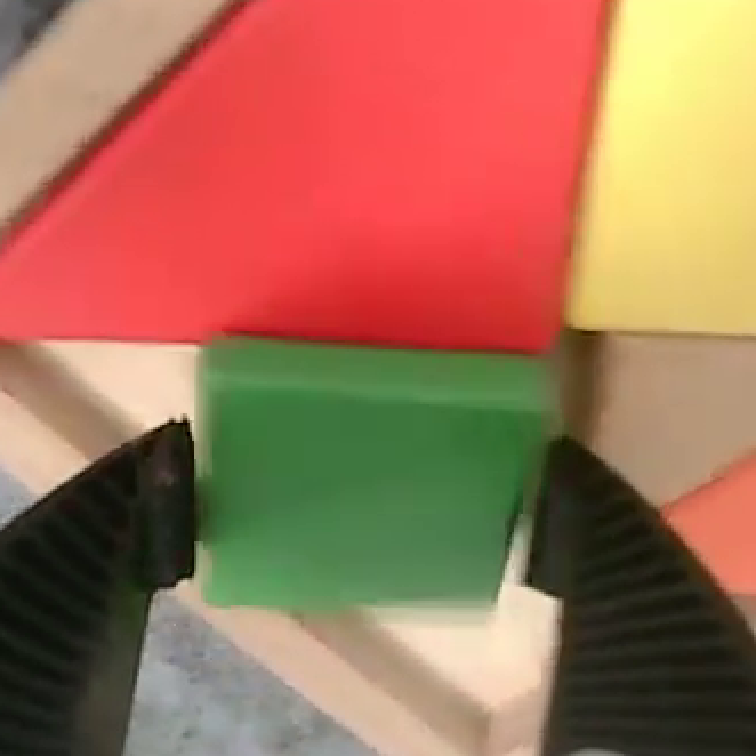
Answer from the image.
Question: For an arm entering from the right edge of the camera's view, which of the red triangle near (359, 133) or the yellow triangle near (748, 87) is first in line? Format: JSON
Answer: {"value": "the yellow triangle"}

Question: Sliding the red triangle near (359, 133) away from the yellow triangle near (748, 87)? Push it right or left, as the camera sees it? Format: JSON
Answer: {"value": "left"}

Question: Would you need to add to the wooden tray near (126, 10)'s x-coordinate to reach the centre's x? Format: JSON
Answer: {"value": "yes"}

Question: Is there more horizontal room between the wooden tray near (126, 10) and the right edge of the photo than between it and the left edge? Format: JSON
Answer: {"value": "yes"}

